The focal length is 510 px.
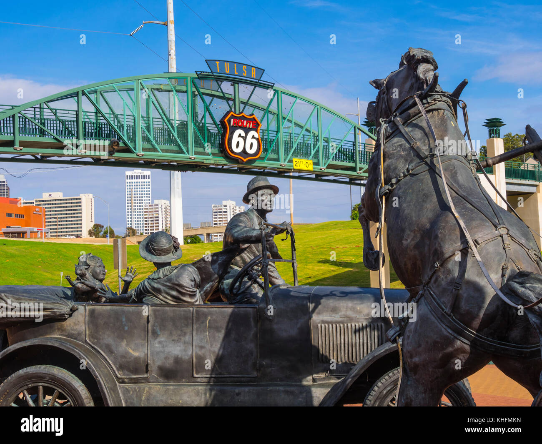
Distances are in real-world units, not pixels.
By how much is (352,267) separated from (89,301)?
1887cm

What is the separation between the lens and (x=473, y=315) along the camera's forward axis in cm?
300

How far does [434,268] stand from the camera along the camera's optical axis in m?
3.20

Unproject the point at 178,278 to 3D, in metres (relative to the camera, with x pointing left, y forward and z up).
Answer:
(1.05, 5.82, -0.64)

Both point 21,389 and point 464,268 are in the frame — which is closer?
point 464,268

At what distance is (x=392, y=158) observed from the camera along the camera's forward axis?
3789mm

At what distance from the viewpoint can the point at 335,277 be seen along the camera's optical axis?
72.1 feet

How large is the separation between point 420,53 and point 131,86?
57.8ft

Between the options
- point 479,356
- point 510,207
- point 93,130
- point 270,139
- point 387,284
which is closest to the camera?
point 479,356

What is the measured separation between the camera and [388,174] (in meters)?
3.79

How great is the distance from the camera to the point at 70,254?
36312 millimetres

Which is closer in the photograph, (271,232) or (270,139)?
(271,232)

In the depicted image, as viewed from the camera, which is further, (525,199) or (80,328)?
(525,199)

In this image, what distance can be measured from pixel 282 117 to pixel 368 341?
17964 mm

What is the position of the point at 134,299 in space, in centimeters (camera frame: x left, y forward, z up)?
(159, 598, -91)

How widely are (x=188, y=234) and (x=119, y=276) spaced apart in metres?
47.7

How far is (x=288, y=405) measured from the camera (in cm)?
508

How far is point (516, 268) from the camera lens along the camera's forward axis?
3.02 m

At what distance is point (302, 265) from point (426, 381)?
2253cm

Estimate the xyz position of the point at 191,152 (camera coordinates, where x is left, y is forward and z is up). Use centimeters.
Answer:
(301, 1959, 264)

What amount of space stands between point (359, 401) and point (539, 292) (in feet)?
10.0

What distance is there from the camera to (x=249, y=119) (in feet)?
68.8

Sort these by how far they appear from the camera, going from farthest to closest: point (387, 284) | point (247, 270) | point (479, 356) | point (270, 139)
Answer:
point (270, 139) → point (387, 284) → point (247, 270) → point (479, 356)
